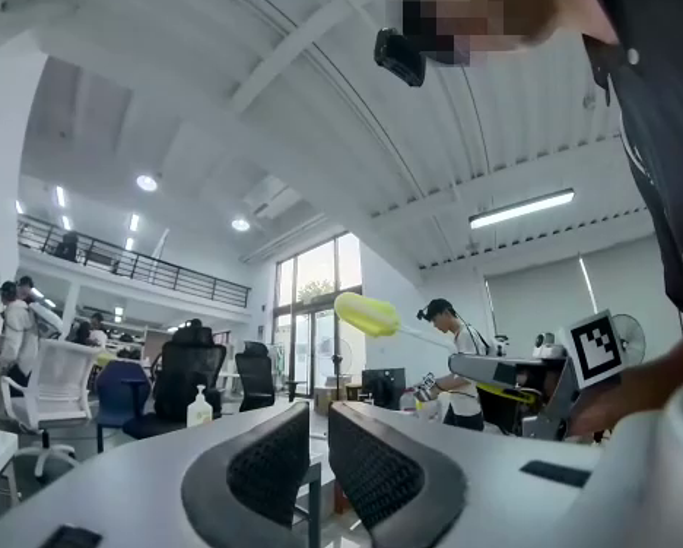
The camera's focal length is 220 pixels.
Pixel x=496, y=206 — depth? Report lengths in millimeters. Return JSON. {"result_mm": 2368}
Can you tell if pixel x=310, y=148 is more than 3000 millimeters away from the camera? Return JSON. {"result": false}
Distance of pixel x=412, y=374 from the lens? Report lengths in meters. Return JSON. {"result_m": 3.578}
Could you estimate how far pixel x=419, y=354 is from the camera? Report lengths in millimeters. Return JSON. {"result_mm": 3647}
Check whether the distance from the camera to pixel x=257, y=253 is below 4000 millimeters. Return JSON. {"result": false}
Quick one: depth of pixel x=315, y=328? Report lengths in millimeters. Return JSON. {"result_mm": 5490}
